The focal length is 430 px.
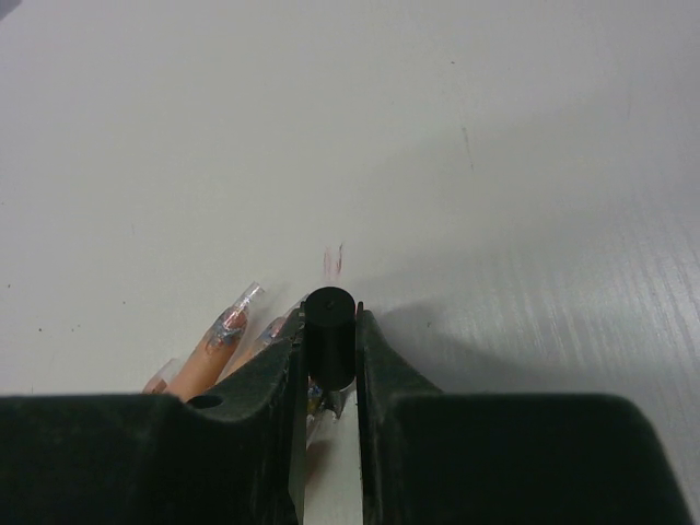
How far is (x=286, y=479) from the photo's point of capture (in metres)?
0.080

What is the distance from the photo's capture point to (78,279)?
259mm

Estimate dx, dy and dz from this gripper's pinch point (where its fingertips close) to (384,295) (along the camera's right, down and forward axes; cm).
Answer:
(1.8, -0.8, 0.9)

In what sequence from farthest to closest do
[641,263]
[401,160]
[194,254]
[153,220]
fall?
1. [153,220]
2. [194,254]
3. [401,160]
4. [641,263]

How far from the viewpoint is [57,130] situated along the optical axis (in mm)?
312

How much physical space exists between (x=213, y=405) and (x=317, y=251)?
4.24 inches

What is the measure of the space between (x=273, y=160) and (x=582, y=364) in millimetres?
150

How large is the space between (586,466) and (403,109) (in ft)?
0.524

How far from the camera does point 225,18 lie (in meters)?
0.240

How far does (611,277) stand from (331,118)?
126 mm

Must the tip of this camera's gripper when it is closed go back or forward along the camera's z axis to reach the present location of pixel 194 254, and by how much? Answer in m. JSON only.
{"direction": "forward", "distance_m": 0.064}

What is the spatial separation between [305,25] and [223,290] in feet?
0.440

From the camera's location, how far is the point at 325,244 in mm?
176

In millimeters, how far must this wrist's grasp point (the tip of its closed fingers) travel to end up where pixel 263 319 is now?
47

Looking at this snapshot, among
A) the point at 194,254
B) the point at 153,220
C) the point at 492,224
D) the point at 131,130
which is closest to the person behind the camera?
the point at 492,224

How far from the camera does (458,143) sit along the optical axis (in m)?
0.156

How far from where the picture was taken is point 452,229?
151 millimetres

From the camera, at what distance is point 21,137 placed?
339mm

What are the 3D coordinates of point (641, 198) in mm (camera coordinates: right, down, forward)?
(85, -20, 125)

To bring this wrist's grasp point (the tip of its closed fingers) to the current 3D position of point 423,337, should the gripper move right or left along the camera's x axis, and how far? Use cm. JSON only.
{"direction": "right", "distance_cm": 3.1}

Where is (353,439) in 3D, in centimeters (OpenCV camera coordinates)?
(0.0, 6.2, 15.3)

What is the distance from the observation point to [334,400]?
0.156 meters

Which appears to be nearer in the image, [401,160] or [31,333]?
[401,160]

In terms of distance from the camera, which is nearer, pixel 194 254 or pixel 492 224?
pixel 492 224

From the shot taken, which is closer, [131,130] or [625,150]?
[625,150]

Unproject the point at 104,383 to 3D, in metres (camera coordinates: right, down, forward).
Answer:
(-0.133, 0.063, 0.227)

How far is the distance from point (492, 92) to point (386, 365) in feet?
0.367
